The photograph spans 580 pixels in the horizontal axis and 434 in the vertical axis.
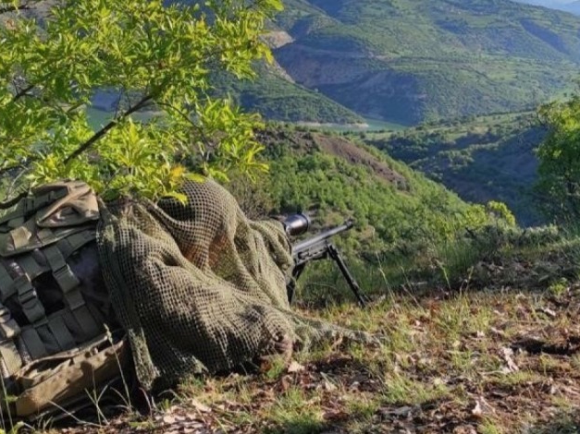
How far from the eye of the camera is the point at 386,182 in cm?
6816

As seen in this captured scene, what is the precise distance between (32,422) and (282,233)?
1.70 m

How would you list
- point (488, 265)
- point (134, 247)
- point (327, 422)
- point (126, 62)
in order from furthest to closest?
1. point (488, 265)
2. point (126, 62)
3. point (134, 247)
4. point (327, 422)

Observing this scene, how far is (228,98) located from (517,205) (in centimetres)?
6505

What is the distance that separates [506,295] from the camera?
4083 millimetres

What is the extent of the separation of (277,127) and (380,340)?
6670cm

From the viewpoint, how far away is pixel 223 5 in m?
3.72

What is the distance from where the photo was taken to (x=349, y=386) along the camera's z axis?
2632 millimetres

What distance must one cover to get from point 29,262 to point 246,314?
929 mm

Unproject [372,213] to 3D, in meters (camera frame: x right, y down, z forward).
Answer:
(7.15, -0.28, 57.21)

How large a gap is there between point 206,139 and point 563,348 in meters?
1.99

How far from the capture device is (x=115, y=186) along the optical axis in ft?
10.5

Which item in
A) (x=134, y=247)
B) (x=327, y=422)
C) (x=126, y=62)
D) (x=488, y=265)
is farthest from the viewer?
(x=488, y=265)

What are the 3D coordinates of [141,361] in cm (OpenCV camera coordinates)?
(-59, 57, 261)

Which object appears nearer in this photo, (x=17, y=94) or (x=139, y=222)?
(x=139, y=222)

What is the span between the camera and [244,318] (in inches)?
113

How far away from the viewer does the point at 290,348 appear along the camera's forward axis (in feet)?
9.67

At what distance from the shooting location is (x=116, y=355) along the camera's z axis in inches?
101

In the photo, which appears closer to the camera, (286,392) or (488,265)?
(286,392)

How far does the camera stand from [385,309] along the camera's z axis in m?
4.15

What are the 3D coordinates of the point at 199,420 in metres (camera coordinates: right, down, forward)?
(-0.34, 0.76, 2.45)

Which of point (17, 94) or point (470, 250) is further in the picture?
point (470, 250)

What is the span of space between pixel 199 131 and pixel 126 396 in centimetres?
146
